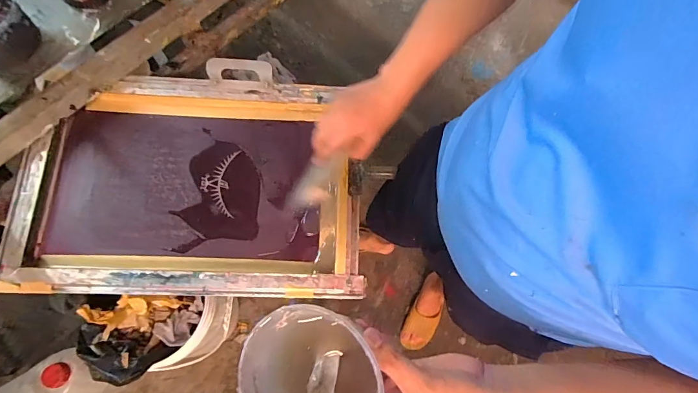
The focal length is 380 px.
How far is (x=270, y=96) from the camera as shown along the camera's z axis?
722 millimetres

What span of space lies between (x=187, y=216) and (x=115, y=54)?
301mm

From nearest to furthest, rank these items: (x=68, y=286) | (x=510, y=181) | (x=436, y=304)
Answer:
(x=510, y=181)
(x=68, y=286)
(x=436, y=304)

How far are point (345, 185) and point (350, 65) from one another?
3.834 ft

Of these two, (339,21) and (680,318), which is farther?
(339,21)

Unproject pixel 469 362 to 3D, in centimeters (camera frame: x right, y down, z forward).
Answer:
(11.0, 15.1, 34.7)

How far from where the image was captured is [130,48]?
0.672 m

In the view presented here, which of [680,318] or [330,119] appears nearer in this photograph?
[680,318]

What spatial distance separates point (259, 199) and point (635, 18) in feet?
1.976

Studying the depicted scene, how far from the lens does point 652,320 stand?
24.3 cm

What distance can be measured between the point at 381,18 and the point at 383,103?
1.340 metres

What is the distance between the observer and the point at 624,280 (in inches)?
9.83

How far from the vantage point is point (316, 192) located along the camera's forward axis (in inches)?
20.53

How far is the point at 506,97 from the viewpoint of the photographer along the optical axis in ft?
1.127

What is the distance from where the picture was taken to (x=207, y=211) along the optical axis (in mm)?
680

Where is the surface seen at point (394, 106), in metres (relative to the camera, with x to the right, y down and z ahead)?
(0.059, -0.116, 0.495)

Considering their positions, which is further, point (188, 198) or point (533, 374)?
point (188, 198)

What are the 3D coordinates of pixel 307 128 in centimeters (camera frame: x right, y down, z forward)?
(-7.9, -13.1, 73.9)

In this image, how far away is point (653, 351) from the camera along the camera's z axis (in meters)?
0.257

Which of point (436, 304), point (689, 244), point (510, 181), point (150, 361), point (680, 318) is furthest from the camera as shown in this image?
point (436, 304)

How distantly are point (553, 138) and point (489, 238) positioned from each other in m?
0.111

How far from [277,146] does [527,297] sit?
0.527 m

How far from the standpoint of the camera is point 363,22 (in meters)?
1.658
